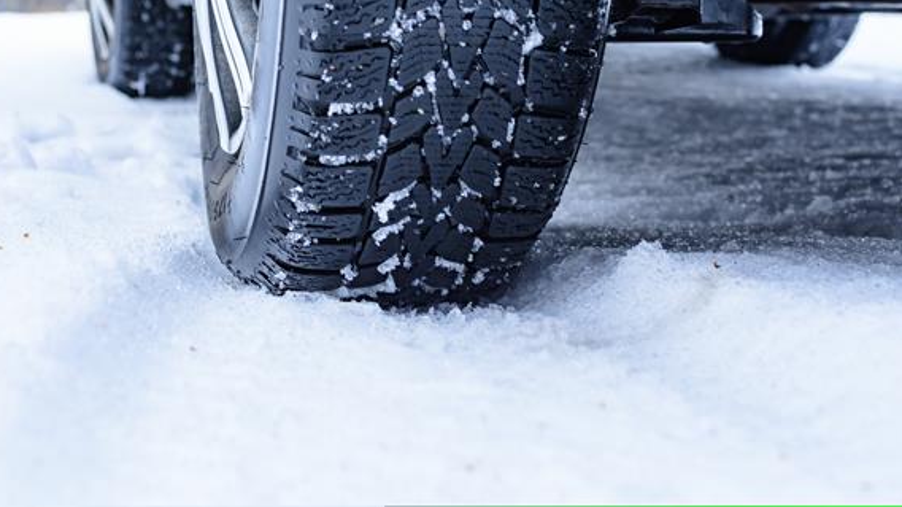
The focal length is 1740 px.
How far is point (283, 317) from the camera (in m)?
1.841
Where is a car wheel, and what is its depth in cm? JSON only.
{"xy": [796, 42], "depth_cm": 398.2}
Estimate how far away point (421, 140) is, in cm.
182.4
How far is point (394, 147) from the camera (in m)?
1.822
